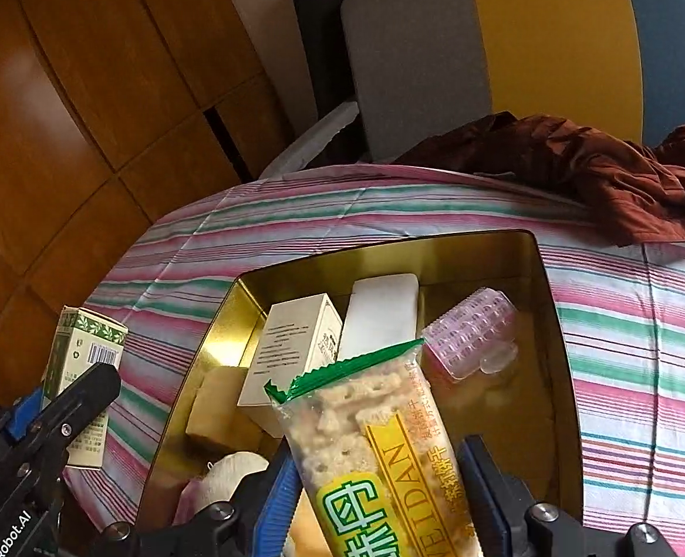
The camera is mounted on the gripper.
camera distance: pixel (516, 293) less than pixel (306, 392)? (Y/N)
N.
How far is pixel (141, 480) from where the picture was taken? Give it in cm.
27.7 centimetres.
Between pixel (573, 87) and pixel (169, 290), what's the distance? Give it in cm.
92.3 centimetres.
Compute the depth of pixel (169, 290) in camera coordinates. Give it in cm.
52.2 centimetres.
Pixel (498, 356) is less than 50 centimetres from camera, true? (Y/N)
Y.
